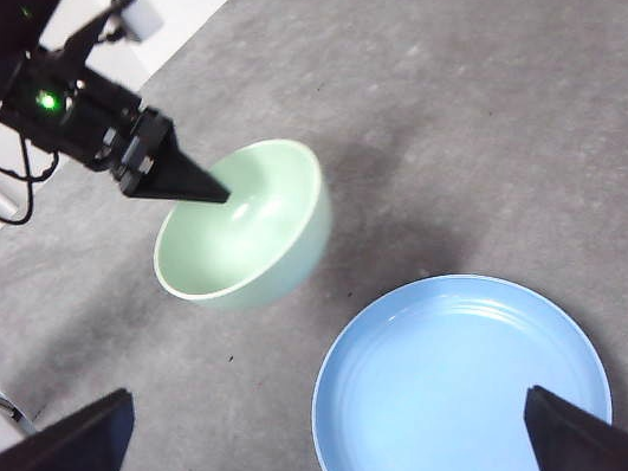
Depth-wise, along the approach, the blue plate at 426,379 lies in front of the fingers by 23.6 cm.
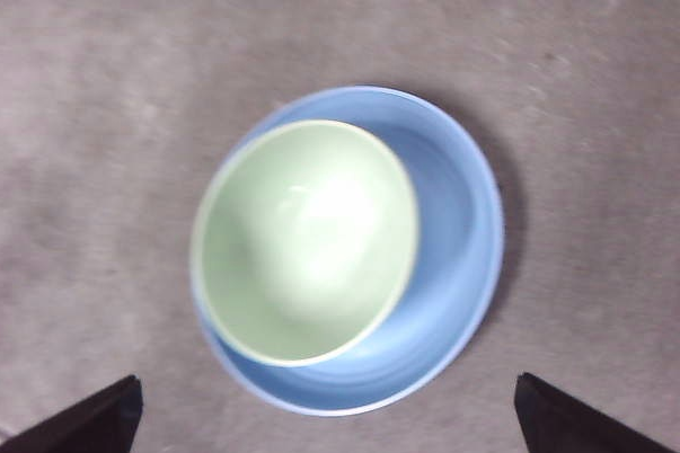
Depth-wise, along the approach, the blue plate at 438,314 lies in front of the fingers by 15.8 cm.
